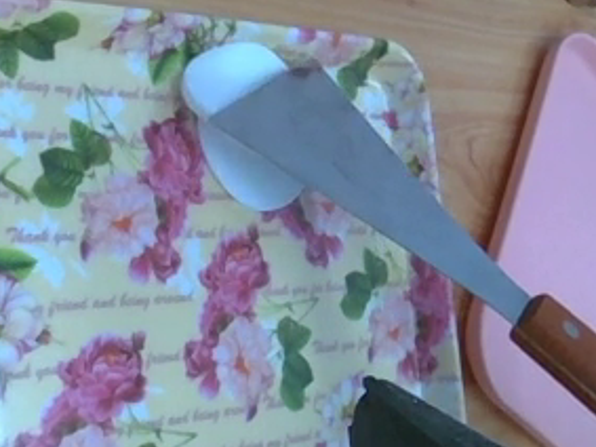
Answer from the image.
Operator: Distance of the point at (388,64) from the lens? No need to be exact.
Robot: About 427 mm from the camera.
Operator: Distance of the point at (5,15) from the lens? No need to be exact.
Robot: About 288 mm from the camera.
Operator: Distance of the point at (184,237) from the lens? No need to be exact.
Robot: About 337 mm from the camera.
Operator: Distance of the point at (163,412) from the lens? No need to be exact.
Robot: About 319 mm from the camera.
Operator: Distance of the point at (108,148) from the lens? No need to be exact.
Robot: About 319 mm from the camera.
Operator: Distance of the point at (114,332) from the lens? No need to be exact.
Robot: About 309 mm from the camera.
